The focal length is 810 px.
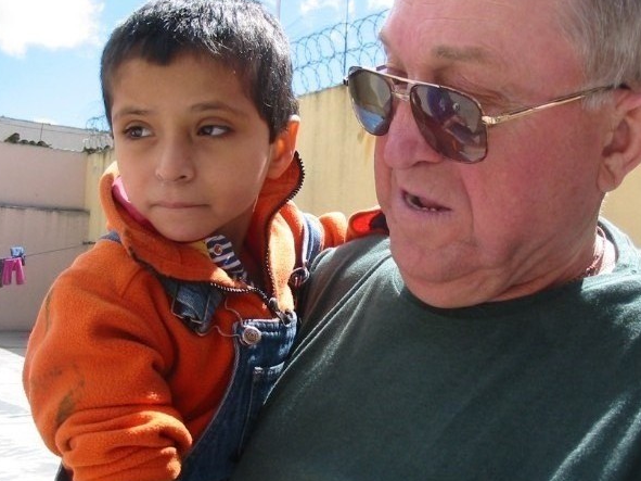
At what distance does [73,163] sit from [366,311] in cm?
1902

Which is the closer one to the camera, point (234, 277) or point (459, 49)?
point (459, 49)

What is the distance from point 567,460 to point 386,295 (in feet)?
1.75

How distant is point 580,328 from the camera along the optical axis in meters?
1.33

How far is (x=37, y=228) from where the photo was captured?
19.1 m

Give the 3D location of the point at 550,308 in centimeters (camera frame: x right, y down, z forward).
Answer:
(39, 12, 137)

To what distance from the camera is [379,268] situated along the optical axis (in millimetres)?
1758

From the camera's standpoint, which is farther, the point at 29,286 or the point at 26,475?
the point at 29,286

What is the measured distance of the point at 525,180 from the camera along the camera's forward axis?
1.34m

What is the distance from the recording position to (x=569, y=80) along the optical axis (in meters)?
1.33

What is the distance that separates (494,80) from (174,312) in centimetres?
74

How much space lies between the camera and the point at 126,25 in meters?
1.75

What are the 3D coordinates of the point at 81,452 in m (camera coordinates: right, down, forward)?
(-0.41, 0.36, 1.39)

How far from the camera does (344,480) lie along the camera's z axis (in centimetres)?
139

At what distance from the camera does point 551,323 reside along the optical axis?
135 centimetres

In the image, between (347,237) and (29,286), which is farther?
(29,286)

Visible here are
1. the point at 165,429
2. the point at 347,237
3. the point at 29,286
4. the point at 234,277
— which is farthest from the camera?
the point at 29,286

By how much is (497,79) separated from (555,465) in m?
0.62

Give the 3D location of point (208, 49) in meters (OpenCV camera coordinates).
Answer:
(-0.23, -0.39, 1.68)

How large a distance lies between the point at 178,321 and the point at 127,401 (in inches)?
8.3

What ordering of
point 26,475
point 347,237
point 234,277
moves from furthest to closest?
point 26,475 → point 347,237 → point 234,277

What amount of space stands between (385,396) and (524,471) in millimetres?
299

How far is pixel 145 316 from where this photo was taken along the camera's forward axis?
153 centimetres
